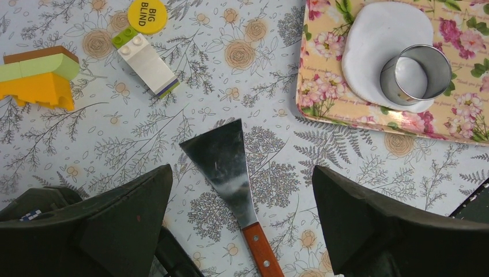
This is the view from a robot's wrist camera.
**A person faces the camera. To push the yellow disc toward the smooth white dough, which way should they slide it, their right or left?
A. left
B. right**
A. left

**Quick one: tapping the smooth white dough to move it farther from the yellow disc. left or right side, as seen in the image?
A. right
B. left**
B. left

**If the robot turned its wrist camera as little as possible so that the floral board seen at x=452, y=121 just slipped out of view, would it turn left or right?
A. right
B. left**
B. left

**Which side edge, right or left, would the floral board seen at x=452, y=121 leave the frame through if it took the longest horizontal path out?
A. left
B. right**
A. left

